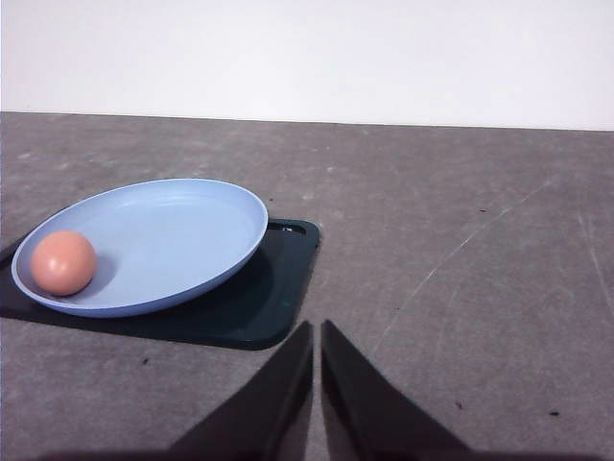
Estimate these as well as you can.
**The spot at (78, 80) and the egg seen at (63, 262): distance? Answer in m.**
0.570 meters

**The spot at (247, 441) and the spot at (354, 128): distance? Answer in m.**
0.667 meters

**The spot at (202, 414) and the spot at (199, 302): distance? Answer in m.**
0.094 meters

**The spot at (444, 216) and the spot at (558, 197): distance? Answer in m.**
0.141 meters

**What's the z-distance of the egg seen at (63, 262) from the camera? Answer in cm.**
31.2 centimeters

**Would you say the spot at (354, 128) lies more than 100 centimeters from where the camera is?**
no

